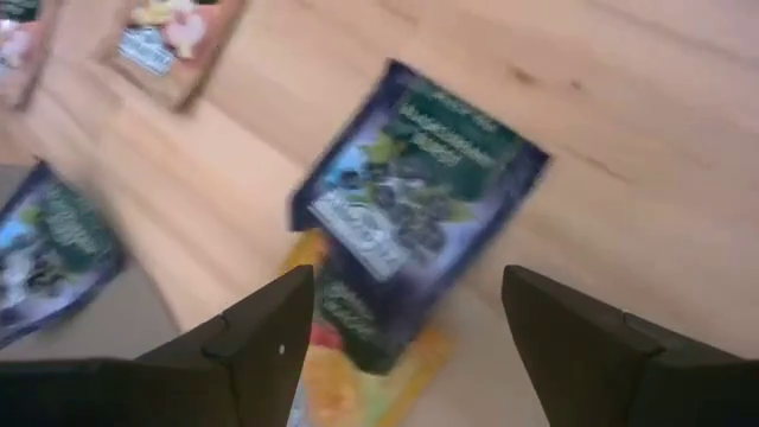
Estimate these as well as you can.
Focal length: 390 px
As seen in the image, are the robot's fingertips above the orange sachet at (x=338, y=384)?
Yes
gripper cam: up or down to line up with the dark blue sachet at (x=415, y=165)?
Up
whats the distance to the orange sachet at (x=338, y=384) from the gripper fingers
49 mm
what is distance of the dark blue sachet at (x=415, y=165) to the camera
129 mm
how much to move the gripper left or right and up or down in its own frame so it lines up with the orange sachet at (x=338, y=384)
23 mm left, then 43 mm down
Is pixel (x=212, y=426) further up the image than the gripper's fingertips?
No
